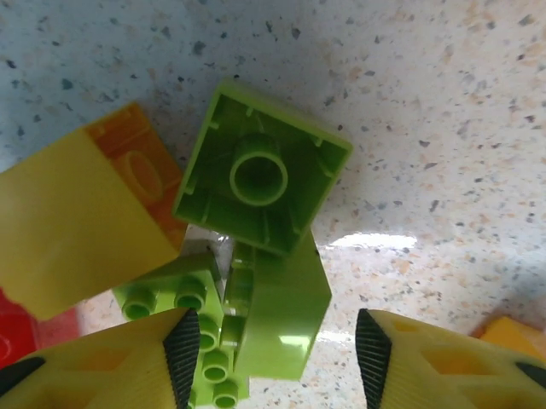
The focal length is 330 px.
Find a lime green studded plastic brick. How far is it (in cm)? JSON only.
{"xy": [277, 297], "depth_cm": 7.7}
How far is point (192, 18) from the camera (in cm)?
7.9
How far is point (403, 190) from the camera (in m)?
0.10
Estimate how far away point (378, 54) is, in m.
0.09
